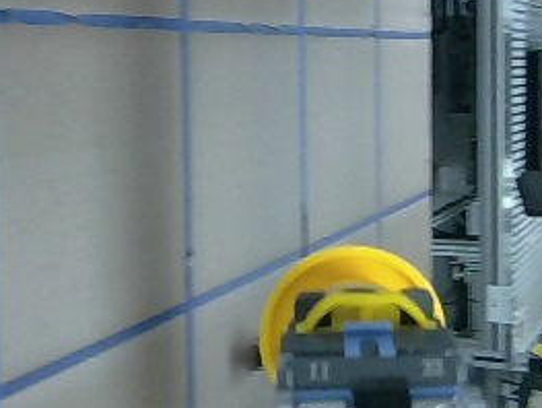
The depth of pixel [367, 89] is 116.6 cm.
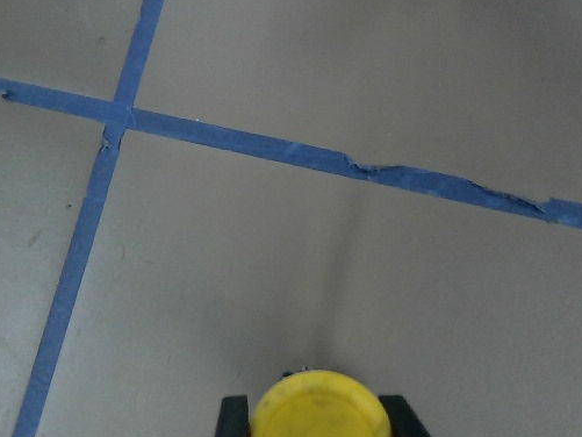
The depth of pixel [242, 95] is 24.0 cm.
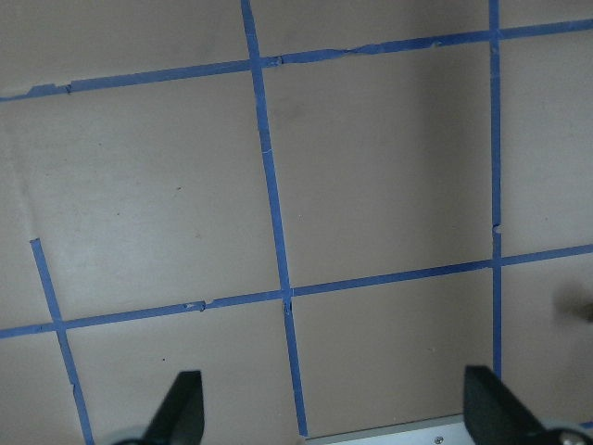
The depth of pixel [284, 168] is 44.2 cm.
